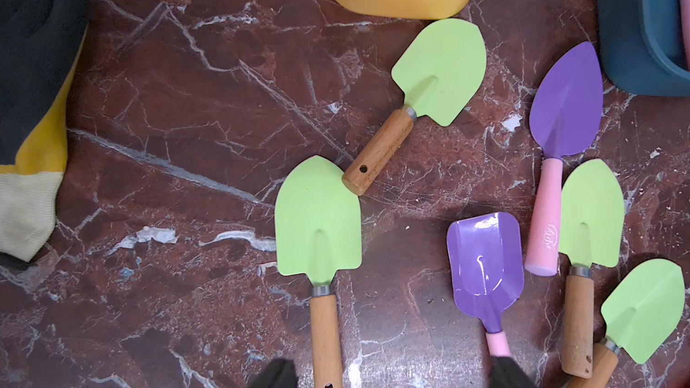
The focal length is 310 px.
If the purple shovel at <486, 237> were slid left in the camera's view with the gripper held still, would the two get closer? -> yes
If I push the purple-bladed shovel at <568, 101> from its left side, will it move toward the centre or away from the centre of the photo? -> away from the centre
